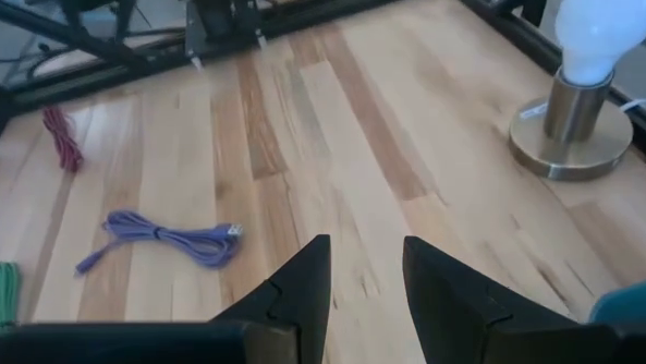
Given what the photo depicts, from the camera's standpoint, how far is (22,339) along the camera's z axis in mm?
35

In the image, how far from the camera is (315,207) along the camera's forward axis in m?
0.340

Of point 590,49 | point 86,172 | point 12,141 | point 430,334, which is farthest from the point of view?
point 12,141

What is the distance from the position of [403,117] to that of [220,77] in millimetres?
279

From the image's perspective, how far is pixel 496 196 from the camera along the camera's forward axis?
0.308 meters

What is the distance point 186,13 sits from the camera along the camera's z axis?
61.7 centimetres

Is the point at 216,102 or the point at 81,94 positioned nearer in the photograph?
the point at 216,102

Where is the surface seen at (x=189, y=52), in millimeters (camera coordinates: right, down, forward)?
(-200, -193, 536)

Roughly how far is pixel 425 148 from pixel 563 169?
123 millimetres

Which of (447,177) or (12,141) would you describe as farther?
(12,141)

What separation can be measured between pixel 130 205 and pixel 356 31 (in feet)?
1.275

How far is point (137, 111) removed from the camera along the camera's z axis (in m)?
0.504

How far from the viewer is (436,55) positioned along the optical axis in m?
0.457

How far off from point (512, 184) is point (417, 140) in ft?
0.337

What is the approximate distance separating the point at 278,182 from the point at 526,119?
253 mm

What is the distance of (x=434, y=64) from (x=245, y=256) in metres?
0.326

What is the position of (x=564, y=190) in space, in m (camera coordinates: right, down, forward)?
(0.212, 0.007, 0.299)

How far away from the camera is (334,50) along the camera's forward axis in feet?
1.664

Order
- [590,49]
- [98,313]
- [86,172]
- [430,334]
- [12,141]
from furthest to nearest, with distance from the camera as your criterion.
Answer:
[12,141] > [86,172] > [98,313] > [590,49] > [430,334]

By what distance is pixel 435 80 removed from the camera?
1.398ft

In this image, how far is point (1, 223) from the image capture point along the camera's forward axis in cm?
41.0

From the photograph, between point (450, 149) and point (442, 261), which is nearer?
point (442, 261)

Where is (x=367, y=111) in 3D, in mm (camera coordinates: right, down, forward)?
(52, -82, 412)
